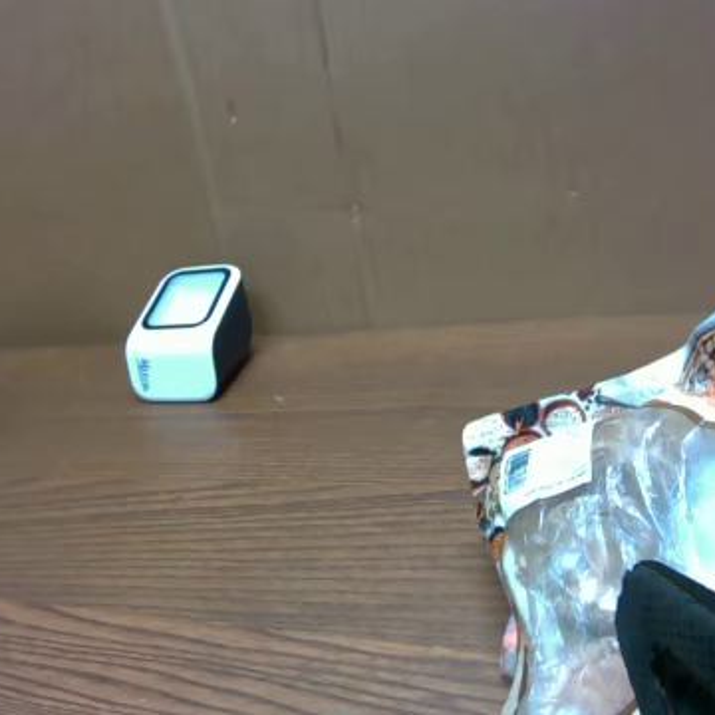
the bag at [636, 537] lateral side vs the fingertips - right
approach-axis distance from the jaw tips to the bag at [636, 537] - 109 mm
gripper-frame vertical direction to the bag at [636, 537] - down
